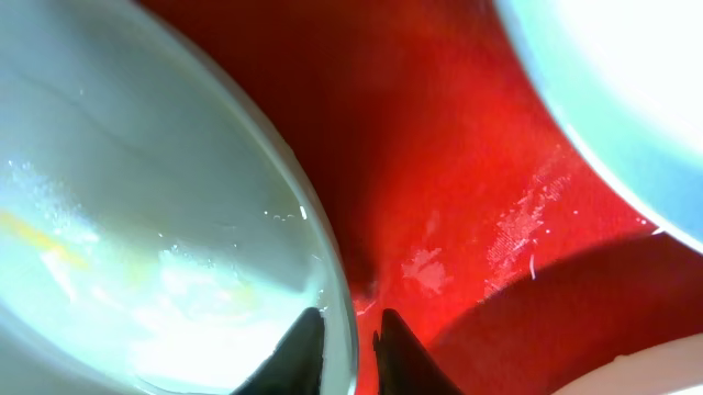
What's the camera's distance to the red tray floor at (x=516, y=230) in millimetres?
87 mm
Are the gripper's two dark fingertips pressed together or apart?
Apart
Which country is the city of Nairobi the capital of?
Kenya
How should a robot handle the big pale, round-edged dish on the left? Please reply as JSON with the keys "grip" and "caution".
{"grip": "Pinch the rim gently between the two fingers", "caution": "Keep it level and move slowly, since its surface looks wet and may be slippery"}
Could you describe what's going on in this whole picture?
This is a close-up of a bright red surface with pale, round-edged dishes around it, partly cut off by the frame. Two dark gripper fingertips reach in from the bottom, on either side of the rim of the large dish on the left. The surfaces have shiny, wet-looking spots and strong light reflecting off them.
